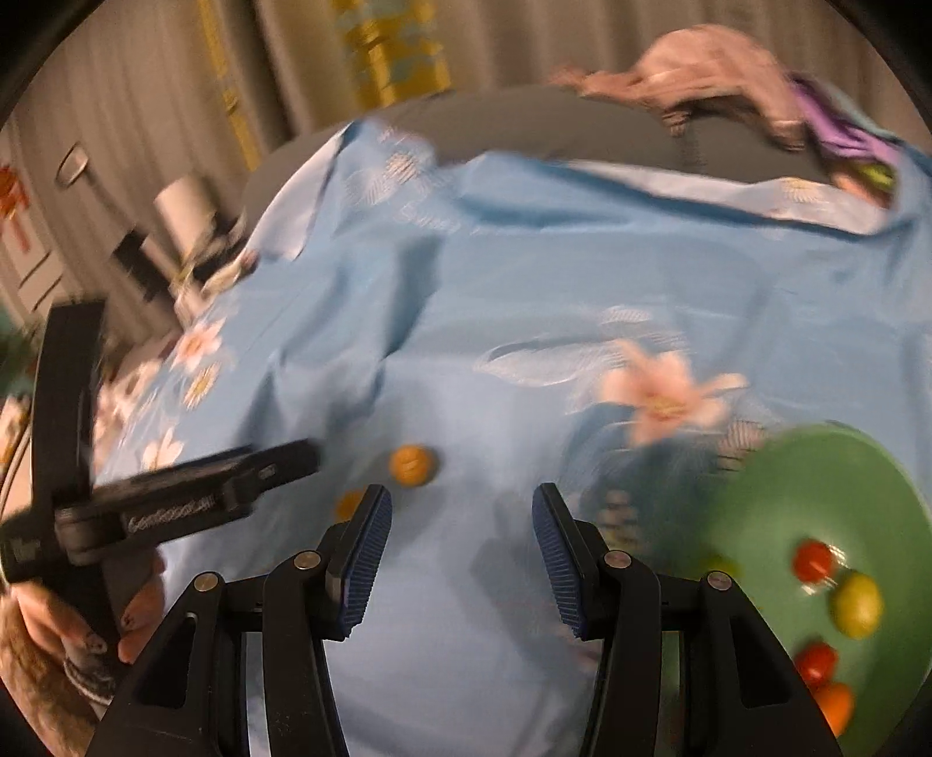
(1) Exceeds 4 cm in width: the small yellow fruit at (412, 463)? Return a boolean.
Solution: False
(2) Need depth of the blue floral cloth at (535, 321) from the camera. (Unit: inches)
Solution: 11.8 in
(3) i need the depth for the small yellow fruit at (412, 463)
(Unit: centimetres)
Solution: 21.5 cm
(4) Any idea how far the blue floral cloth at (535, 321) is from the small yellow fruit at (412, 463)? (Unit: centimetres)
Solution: 16.4 cm
